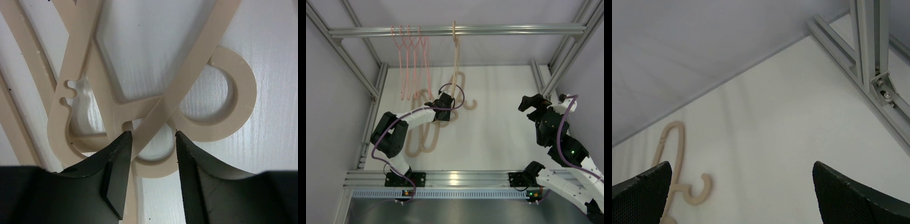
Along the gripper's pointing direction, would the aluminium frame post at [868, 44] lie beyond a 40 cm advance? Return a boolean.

false

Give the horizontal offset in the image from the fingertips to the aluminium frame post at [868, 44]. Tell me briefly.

About 19.7 cm right, I think.

